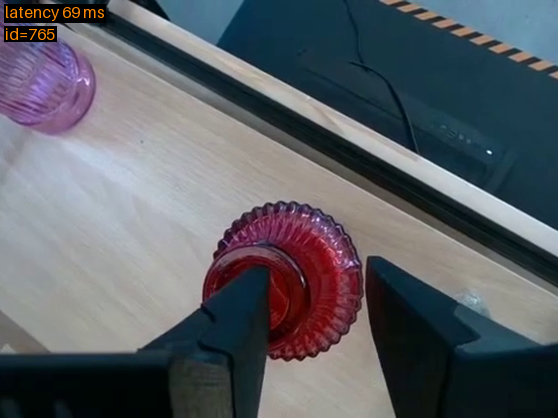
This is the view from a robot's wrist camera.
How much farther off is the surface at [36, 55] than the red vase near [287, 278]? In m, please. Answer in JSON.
{"value_m": 0.120}

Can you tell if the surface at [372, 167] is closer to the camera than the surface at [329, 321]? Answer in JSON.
{"value": false}

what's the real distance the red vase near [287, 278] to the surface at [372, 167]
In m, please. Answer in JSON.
{"value_m": 0.284}

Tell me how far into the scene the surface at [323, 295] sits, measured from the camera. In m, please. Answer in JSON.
{"value_m": 0.105}

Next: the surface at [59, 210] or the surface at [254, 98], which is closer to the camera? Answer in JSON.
{"value": "surface at [59, 210]"}

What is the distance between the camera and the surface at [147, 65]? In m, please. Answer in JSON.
{"value_m": 0.425}

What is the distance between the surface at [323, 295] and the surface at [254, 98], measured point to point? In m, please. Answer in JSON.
{"value_m": 0.328}

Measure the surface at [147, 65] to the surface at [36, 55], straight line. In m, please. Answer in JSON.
{"value_m": 0.215}

